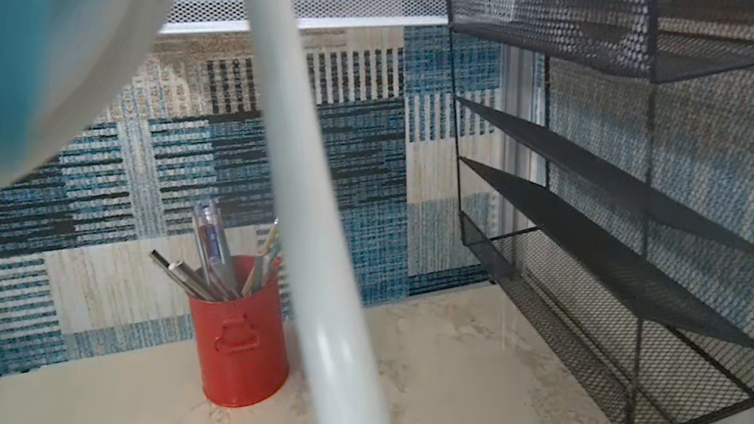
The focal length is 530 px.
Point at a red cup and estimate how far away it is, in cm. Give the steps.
Location: (239, 328)
Endpoints: (235, 300), (251, 404)
Size in the image = sqrt((251 - 235)**2 + (404 - 300)**2) = 105 px
Physical size ~ 11.1 cm
Depth = focal length * physical size / size in the image = 530 * 11.1 / 105 = 56.0 cm
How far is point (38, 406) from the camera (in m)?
0.560
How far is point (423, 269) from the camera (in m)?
0.802
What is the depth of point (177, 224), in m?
0.687
